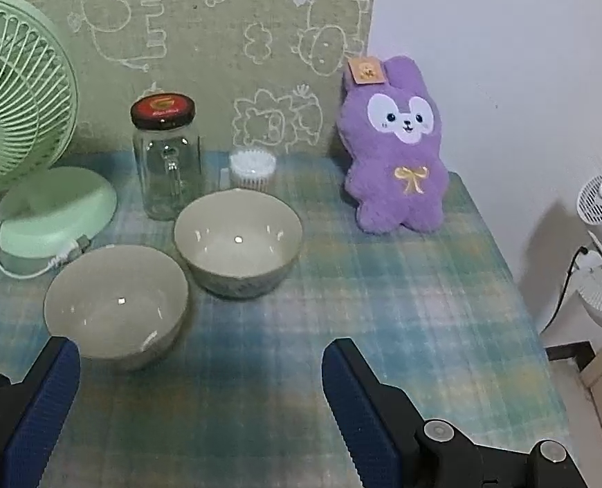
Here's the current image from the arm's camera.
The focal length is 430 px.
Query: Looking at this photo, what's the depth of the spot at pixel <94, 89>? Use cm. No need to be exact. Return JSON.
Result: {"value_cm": 50}
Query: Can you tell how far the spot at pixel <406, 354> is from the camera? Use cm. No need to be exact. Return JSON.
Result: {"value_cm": 40}
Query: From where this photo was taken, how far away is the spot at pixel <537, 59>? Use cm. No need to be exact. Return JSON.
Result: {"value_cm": 54}
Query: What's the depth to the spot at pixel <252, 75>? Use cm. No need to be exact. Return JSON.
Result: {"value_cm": 52}
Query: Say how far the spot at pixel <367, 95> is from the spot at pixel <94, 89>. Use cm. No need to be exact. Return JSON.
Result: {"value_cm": 36}
